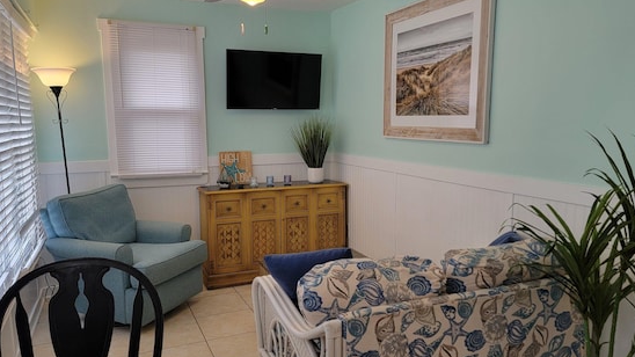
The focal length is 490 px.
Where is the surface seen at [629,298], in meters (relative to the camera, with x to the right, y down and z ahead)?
(1.41, 0.54, 2.24)

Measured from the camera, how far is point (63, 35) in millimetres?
3986

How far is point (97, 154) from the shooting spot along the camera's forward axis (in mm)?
4201

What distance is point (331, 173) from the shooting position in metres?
5.02

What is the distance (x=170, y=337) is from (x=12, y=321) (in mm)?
991

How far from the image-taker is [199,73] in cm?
445

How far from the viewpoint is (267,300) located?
2.37 m

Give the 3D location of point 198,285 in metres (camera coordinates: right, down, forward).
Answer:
(-0.92, 0.83, 3.76)

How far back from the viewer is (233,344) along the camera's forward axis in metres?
3.16

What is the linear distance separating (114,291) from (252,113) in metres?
2.13

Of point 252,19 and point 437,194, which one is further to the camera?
point 252,19

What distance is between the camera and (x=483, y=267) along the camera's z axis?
6.77 feet

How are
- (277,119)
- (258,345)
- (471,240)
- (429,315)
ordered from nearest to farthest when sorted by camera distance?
(429,315), (258,345), (471,240), (277,119)

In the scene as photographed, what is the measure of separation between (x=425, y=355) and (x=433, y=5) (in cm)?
245

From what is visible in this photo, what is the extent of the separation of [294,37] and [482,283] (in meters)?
3.40

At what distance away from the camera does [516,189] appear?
282 centimetres

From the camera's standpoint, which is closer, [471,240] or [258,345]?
[258,345]

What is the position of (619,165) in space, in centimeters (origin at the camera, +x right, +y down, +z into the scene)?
(139, -6, 229)

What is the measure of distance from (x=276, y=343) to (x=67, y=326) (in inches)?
42.3

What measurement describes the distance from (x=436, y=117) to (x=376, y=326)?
2.02 metres

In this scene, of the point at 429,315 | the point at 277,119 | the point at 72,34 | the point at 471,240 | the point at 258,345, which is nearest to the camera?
the point at 429,315

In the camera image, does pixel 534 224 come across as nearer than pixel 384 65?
Yes

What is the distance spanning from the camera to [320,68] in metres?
4.81
